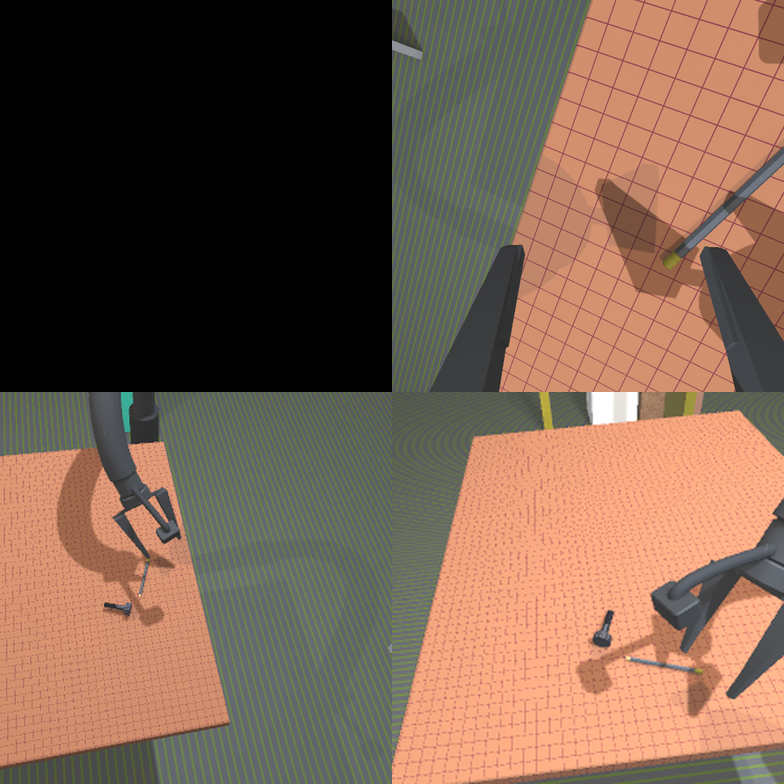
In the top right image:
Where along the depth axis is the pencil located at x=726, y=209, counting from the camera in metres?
0.176

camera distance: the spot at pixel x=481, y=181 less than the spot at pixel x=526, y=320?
No

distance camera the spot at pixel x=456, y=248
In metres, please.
1.353

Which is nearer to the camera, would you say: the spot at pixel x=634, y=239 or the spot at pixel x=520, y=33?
spot at pixel x=634, y=239

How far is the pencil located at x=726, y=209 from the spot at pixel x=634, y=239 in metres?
0.059

